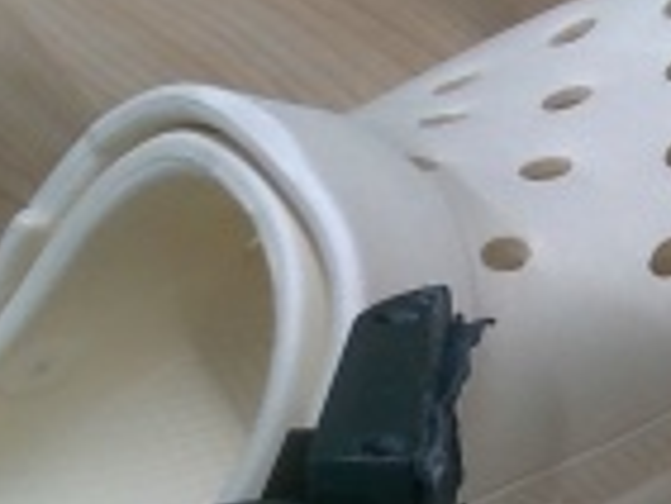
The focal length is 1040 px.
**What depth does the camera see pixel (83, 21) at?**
I'd estimate 36.8 cm.

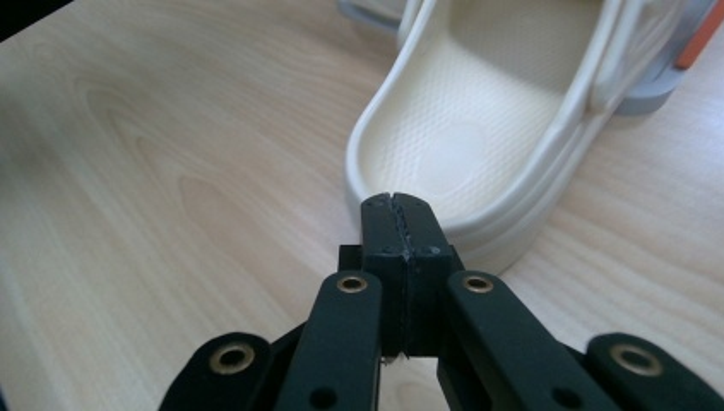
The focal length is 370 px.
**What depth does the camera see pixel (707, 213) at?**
I'd estimate 16.3 cm.

